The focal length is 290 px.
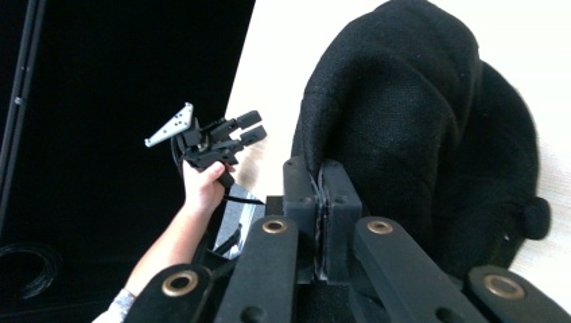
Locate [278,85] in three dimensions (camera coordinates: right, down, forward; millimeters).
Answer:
(-13, -138, 532)

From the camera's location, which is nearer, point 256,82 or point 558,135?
point 558,135

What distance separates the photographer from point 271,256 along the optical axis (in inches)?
2.44

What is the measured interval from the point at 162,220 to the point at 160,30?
0.850 meters

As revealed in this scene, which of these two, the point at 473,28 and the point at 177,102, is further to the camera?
the point at 177,102

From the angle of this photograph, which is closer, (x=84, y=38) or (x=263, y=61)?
(x=263, y=61)

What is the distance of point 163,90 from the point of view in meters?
1.238

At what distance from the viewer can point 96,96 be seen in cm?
110.4

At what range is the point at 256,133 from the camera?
46.5cm

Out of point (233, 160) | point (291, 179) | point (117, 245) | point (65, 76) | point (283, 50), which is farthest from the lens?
point (117, 245)

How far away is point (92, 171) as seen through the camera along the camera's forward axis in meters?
1.174

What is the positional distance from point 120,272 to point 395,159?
1581mm

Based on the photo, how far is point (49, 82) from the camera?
101.0cm

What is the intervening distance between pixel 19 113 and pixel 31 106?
0.045 m

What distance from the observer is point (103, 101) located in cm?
112.2

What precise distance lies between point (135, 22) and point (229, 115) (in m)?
0.755

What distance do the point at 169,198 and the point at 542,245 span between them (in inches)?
54.94

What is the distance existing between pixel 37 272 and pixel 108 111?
0.717 meters

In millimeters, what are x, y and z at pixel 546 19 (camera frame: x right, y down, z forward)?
(219, -119, 245)

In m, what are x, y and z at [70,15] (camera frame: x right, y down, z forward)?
(-0.733, -0.499, 0.993)

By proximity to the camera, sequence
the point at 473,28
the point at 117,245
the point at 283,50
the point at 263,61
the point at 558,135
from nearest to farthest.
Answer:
the point at 558,135
the point at 473,28
the point at 283,50
the point at 263,61
the point at 117,245

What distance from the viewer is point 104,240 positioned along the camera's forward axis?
1285mm

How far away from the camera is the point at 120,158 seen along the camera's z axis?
1220 mm
